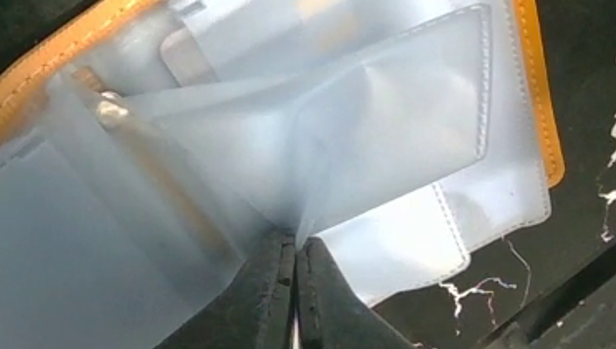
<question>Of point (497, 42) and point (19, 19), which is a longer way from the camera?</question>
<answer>point (497, 42)</answer>
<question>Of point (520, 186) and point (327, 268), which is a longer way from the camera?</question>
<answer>point (520, 186)</answer>
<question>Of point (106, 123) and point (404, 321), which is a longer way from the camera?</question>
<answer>point (404, 321)</answer>
